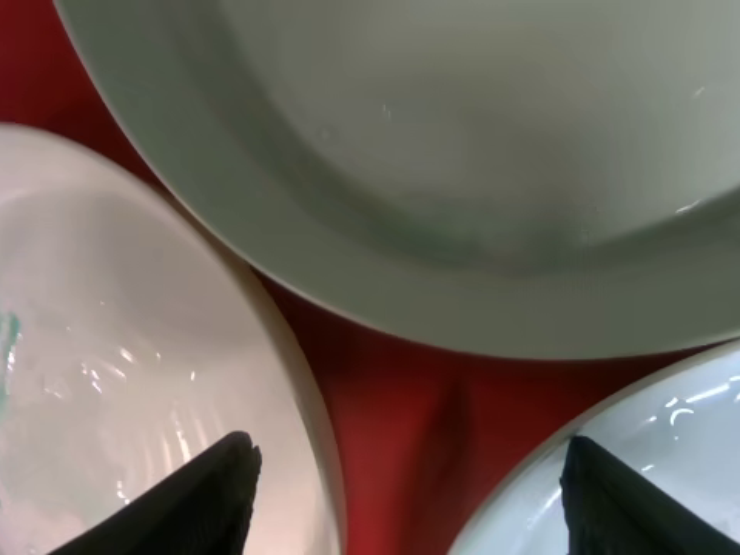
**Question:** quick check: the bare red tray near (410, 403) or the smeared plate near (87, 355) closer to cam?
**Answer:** the bare red tray

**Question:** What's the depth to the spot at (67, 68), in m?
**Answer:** 0.149 m

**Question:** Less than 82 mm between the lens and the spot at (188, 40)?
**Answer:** no

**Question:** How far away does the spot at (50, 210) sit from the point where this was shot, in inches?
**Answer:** 6.2 in

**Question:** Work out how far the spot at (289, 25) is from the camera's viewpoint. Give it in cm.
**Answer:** 11.9 cm

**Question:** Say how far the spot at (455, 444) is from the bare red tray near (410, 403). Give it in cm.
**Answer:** 1.4 cm

